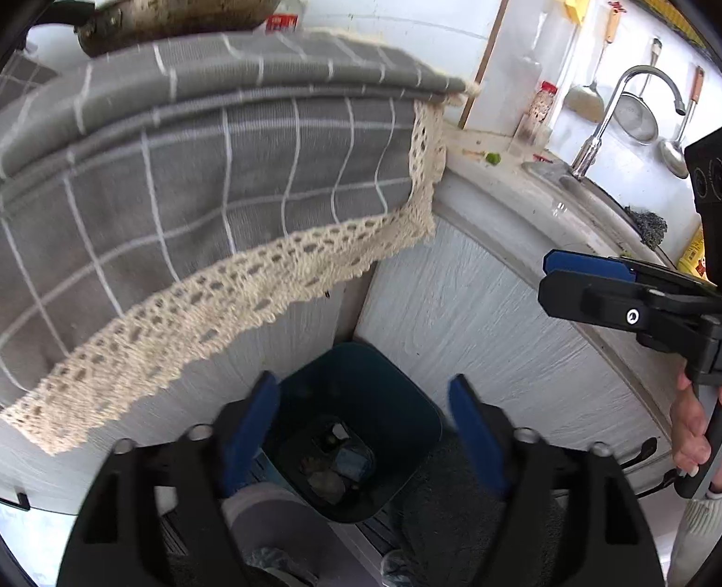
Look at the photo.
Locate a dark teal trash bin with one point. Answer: [364, 389]
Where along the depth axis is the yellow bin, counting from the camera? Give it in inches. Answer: No yellow bin in this image
